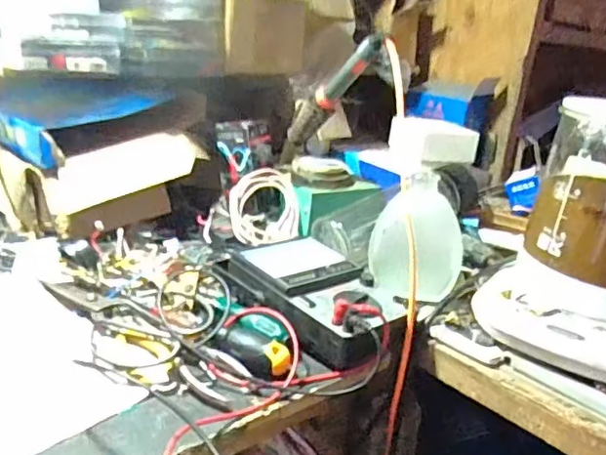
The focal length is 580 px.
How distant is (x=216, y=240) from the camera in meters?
0.684

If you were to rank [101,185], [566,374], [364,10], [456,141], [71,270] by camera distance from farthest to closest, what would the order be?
[364,10], [456,141], [101,185], [71,270], [566,374]

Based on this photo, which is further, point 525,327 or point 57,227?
point 57,227

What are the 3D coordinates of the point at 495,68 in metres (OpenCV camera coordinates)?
(0.343, -0.283, 1.028)

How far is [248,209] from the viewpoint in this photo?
2.425 feet

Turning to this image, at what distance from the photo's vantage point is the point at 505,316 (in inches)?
20.63

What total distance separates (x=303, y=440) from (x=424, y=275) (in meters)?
0.204

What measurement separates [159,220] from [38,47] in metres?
0.230

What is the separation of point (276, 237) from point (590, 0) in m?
0.811

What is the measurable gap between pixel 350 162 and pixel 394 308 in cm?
32.2

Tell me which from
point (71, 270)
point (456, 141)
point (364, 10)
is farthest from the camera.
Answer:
point (364, 10)

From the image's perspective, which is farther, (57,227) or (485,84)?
(485,84)

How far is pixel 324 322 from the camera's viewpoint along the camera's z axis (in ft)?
1.637

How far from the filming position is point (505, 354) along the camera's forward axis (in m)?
0.515

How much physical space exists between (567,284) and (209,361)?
34.1 centimetres

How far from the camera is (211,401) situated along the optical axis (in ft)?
1.484

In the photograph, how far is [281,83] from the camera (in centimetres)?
79.7

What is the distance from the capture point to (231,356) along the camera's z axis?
1.614 ft

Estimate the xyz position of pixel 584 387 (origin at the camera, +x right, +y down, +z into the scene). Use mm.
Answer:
(231, 131, 473)

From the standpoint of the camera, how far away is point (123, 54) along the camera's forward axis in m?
0.651

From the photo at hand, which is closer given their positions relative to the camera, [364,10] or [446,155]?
[446,155]

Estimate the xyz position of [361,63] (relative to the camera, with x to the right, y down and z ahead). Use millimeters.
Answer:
(62, -173, 610)

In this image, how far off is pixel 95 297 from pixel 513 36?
0.819m
